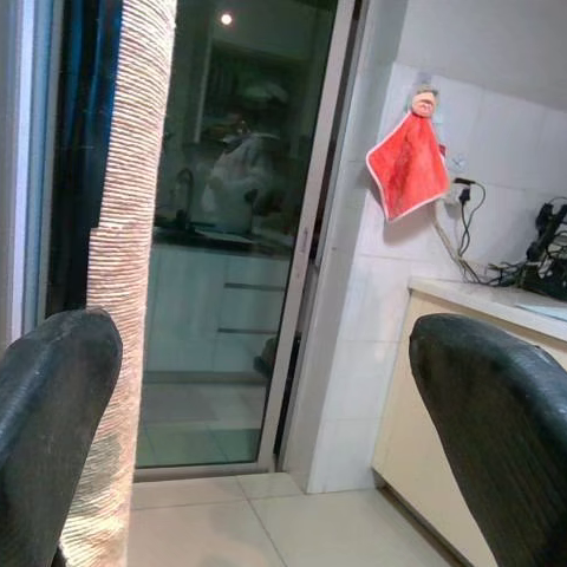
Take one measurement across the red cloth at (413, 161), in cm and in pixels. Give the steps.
Actual size ≈ 17.0 cm
Opposite edges: (374, 176), (440, 152)
Apparent size = √((440 − 374)² + (176 − 152)²) = 70 px
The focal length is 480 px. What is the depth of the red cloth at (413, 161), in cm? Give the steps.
Distance from the camera = focal length × actual size ÷ apparent size = 480 × 17.0 ÷ 70 = 116.6 cm
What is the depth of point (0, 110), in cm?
12.9
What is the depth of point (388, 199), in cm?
123.2
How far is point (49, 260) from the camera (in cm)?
14.4
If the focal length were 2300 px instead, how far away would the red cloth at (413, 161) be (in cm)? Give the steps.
Distance from the camera = focal length × actual size ÷ apparent size = 2300 × 17.0 ÷ 70 = 558.6 cm
